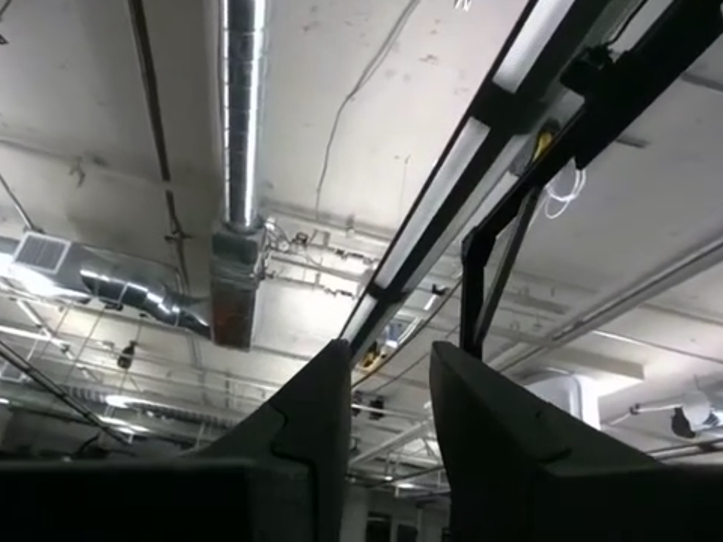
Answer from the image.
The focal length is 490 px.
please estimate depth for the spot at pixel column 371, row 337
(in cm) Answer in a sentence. The depth is 289 cm.
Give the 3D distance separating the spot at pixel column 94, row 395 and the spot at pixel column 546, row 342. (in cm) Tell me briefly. Around 520 cm, point to point.
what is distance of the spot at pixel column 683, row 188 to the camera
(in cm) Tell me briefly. 255 cm, roughly.
